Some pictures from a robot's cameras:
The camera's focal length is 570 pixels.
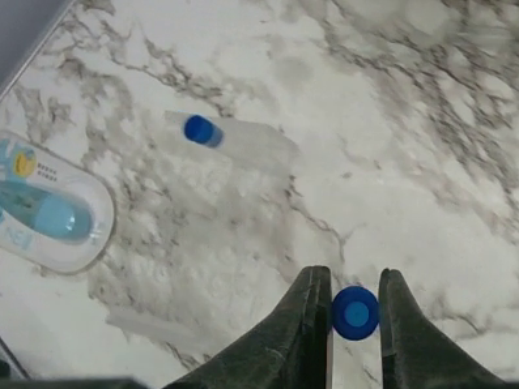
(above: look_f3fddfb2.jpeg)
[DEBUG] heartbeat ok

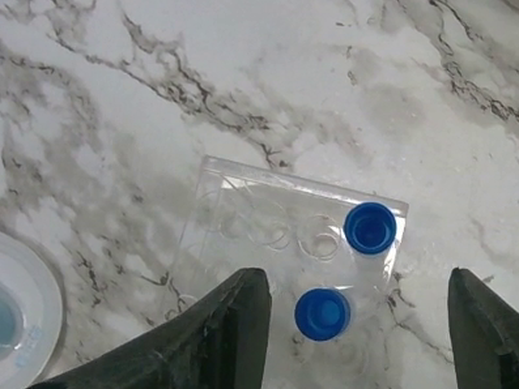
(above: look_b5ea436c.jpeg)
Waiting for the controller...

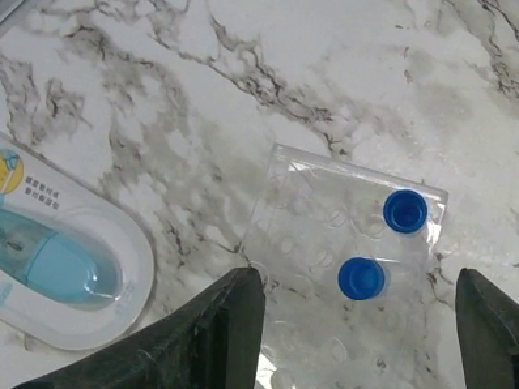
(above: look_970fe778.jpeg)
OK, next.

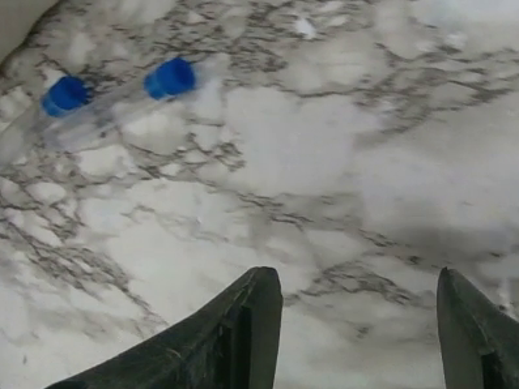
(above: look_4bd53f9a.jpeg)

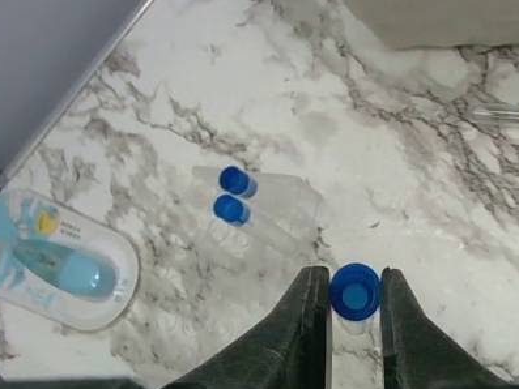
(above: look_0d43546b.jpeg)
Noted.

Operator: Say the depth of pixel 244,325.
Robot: 35.7 cm.
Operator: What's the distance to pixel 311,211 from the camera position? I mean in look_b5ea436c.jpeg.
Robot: 23.2 cm.
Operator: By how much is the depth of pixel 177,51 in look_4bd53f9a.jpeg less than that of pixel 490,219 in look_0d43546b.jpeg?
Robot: 6.8 cm.
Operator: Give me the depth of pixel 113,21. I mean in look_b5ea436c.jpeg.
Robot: 26.9 cm.
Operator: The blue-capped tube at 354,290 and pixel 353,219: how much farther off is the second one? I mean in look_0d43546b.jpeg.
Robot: 21.1 cm.
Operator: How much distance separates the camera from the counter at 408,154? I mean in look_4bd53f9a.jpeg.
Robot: 18.7 cm.
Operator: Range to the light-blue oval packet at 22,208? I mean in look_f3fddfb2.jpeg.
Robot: 42.9 cm.
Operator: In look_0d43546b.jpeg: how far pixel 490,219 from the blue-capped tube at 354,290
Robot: 20.1 cm.
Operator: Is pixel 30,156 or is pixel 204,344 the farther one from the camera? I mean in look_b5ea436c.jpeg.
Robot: Pixel 30,156.
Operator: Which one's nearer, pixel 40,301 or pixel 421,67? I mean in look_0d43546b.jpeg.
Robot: Pixel 421,67.
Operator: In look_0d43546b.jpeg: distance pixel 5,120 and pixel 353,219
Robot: 33.0 cm.
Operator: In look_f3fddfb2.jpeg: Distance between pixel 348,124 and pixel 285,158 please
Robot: 4.5 cm.
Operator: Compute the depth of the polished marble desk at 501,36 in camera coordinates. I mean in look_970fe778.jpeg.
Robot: 25.4 cm.
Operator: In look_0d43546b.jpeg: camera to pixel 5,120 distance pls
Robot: 52.6 cm.
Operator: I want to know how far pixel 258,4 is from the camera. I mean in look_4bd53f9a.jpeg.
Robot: 21.2 cm.
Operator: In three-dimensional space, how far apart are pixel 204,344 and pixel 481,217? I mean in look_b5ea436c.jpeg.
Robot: 15.7 cm.
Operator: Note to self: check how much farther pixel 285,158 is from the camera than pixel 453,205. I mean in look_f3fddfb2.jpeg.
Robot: 5.6 cm.
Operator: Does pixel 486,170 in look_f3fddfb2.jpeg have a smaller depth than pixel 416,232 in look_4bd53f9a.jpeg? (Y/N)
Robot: N.
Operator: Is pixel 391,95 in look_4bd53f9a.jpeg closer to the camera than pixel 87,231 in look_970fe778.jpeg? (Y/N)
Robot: Y.
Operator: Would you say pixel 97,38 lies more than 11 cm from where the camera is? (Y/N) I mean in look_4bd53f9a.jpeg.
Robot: Y.
